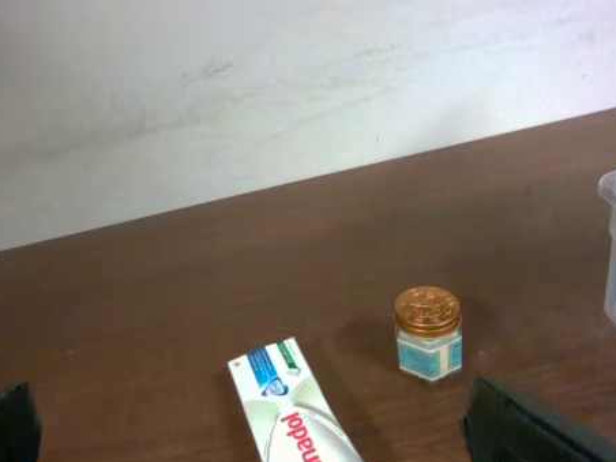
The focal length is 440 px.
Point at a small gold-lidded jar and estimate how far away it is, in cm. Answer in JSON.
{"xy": [425, 305], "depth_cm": 27.8}
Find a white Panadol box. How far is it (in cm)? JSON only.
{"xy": [311, 458], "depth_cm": 23.4}
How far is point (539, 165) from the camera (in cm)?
50.4
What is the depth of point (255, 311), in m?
0.403
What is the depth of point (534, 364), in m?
0.284
